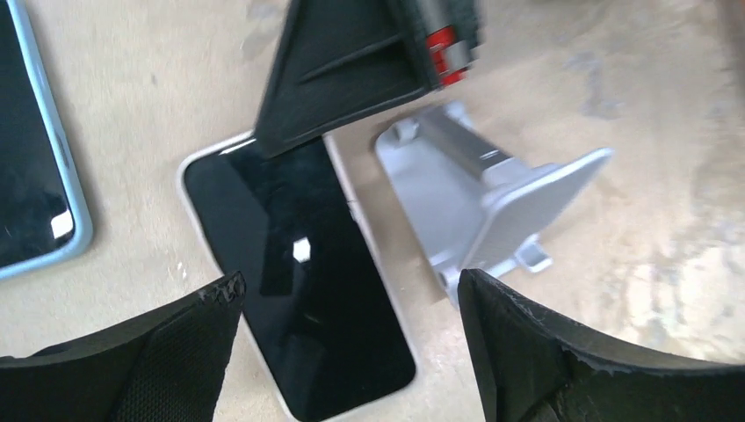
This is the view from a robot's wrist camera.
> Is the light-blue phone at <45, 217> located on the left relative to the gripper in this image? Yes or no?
Yes
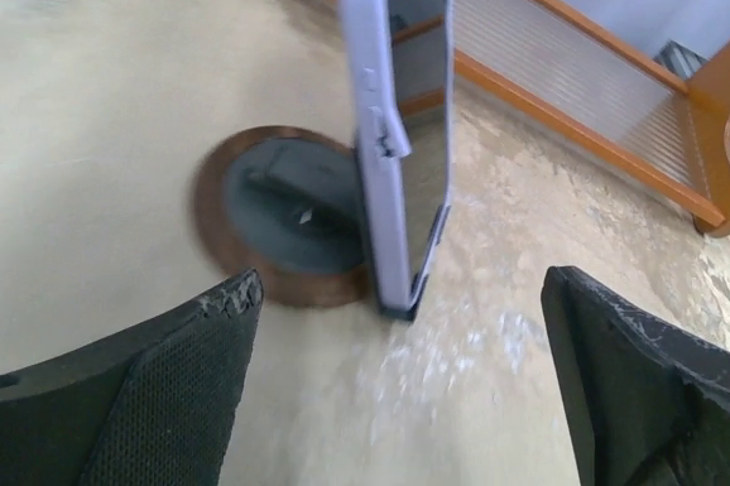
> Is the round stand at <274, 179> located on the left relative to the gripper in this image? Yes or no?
Yes
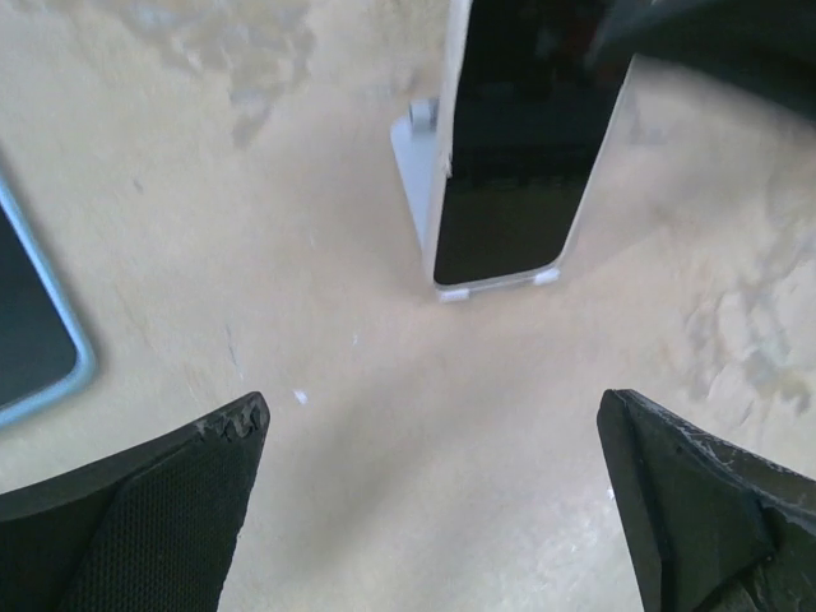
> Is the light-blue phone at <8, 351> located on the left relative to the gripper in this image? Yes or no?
Yes
